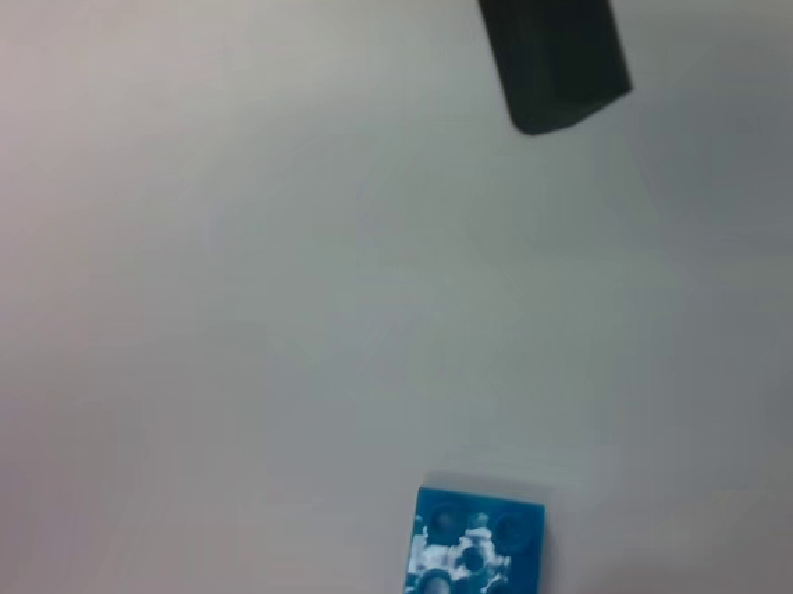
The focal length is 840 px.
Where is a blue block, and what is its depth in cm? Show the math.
Location: (473, 558)
Opposite edges: (410, 553), (541, 569)
Span in the image = sqrt((541 - 410)^2 + (569 - 553)^2) = 132 px
True span: about 3.1 cm
Depth = focal length * true span / span in the image = 840 * 3.1 / 132 = 19.7 cm
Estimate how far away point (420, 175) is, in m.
0.240
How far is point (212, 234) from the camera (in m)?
0.235
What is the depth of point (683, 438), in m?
0.215
